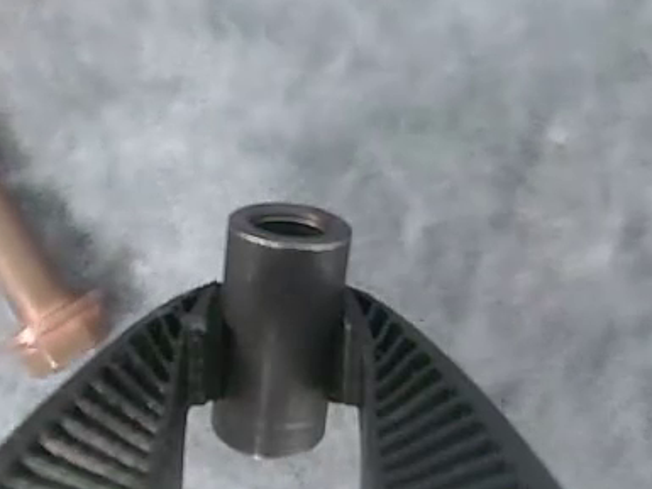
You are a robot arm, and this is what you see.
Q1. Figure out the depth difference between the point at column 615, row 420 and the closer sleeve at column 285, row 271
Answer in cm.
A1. 3.9 cm

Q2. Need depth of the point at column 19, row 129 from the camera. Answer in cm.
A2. 14.3 cm

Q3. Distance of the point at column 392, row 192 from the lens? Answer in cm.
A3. 14.6 cm

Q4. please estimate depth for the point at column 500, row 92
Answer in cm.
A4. 14.3 cm

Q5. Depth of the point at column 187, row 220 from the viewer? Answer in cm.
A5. 14.7 cm

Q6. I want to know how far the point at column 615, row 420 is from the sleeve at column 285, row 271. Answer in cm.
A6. 8.0 cm

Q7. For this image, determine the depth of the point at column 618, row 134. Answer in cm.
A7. 14.5 cm

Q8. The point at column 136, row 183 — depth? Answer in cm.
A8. 14.6 cm

